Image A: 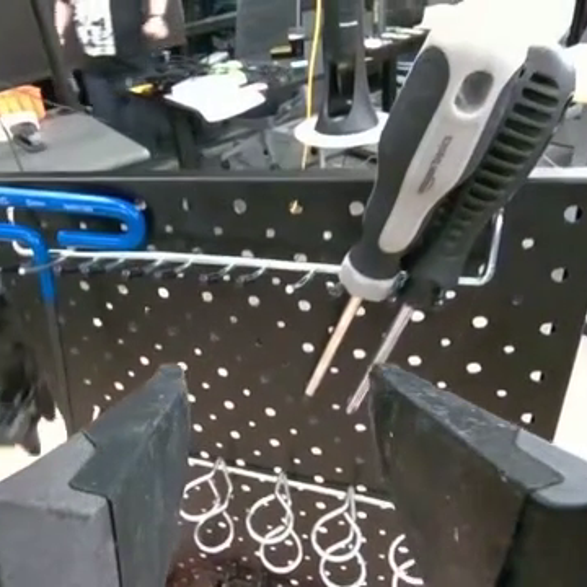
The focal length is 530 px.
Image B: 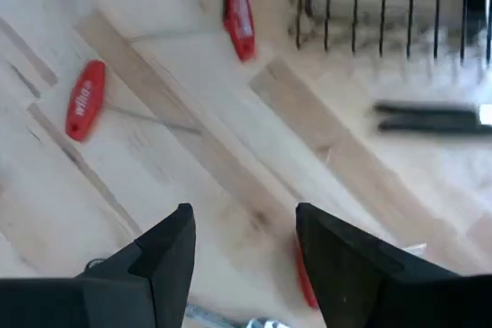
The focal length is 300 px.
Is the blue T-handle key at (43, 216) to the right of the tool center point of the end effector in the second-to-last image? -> Nope
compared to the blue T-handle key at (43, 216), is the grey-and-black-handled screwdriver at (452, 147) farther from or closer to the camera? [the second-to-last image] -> Closer
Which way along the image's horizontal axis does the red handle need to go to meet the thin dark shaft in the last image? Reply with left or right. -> Right
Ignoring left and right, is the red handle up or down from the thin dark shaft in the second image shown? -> Down
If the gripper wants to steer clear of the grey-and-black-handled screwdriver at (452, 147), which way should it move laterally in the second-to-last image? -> Left
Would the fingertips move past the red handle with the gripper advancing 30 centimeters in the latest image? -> Yep
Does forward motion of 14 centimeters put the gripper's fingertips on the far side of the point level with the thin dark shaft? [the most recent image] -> Nope
